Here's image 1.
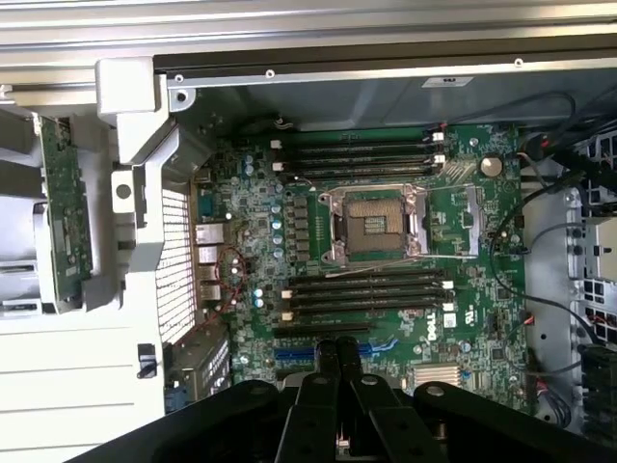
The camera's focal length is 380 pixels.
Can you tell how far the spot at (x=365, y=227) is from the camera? Close to 356 mm.
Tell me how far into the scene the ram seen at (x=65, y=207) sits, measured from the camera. Depth: 318 mm.
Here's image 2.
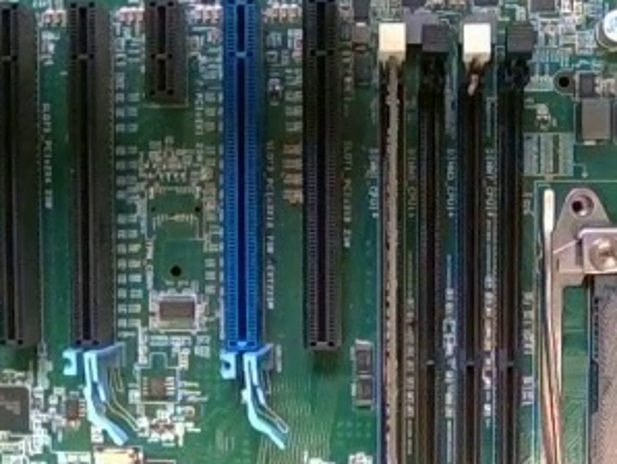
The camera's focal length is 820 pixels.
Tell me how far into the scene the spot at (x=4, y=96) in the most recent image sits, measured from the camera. 216 mm, roughly.
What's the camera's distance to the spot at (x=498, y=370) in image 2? 209 mm.
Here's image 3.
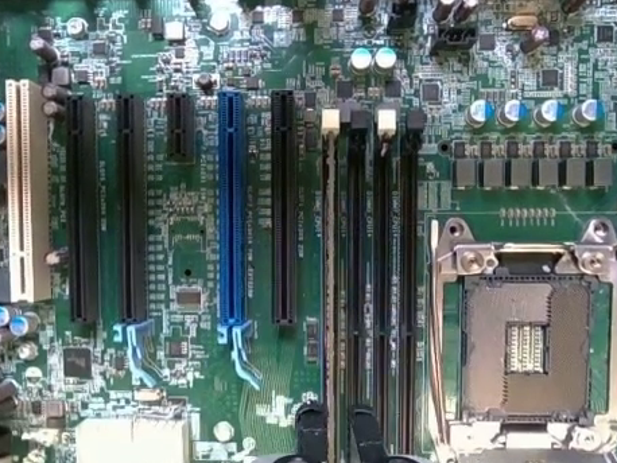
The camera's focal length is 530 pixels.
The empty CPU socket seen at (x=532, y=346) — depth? Close to 208 mm.
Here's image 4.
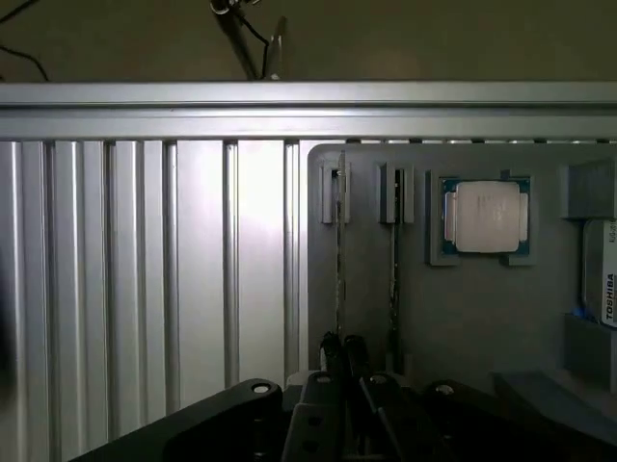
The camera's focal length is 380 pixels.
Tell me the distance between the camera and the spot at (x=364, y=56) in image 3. About 206 mm from the camera.
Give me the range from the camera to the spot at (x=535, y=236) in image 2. 211 mm.
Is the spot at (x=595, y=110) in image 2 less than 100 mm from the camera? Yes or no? No.
